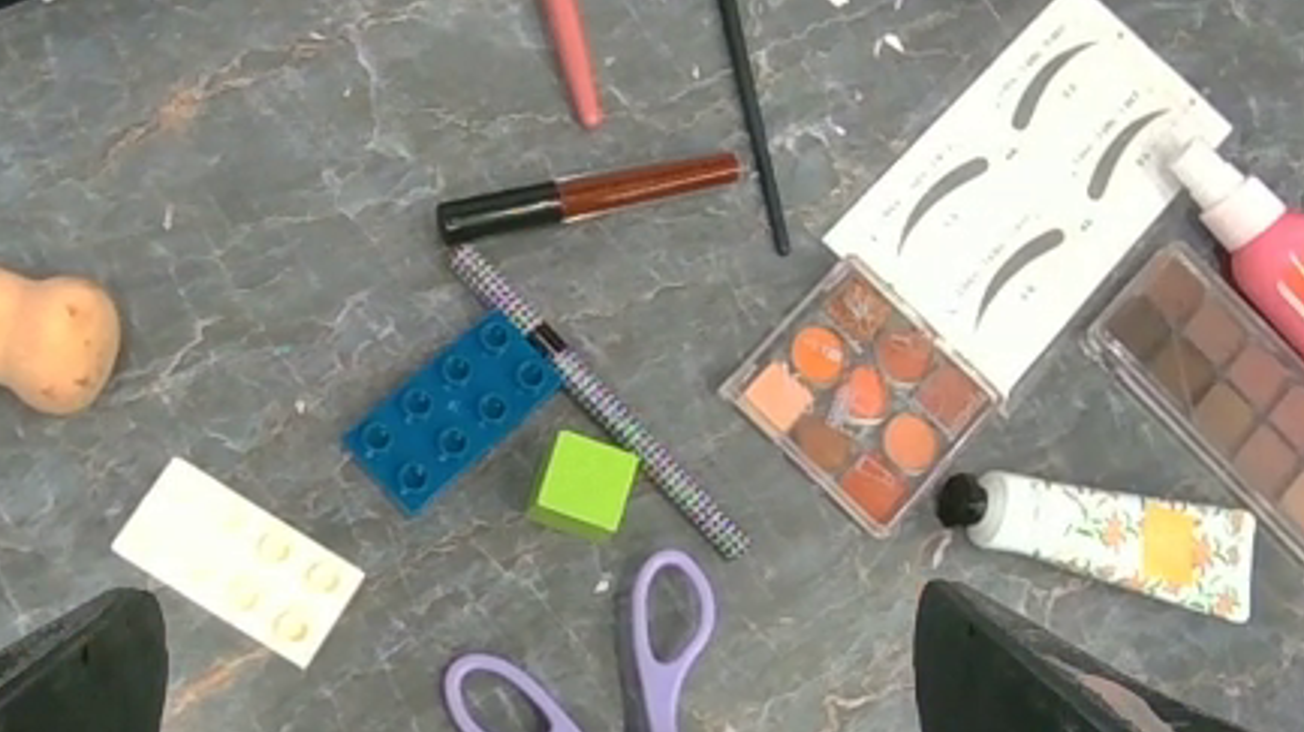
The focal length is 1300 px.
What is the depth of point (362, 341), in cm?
40.3
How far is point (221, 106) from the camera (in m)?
0.41
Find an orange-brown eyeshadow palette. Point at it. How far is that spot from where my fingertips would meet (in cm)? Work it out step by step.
Where the fingertips would meet: pixel (533, 615), depth ≈ 14.9 cm
Orange-brown eyeshadow palette: pixel (853, 387), depth ≈ 41.7 cm
Forward = object depth - fingertip depth = 41.7 - 14.9 = 26.8 cm
Right of the fingertips ≈ 9.9 cm
Down from the fingertips ≈ -3.9 cm
Distance = sqrt(forward^2 + right^2 + down^2) = sqrt(26.8^2 + 9.9^2 + (-3.9)^2) = 28.8 cm
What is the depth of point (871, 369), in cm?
41.9
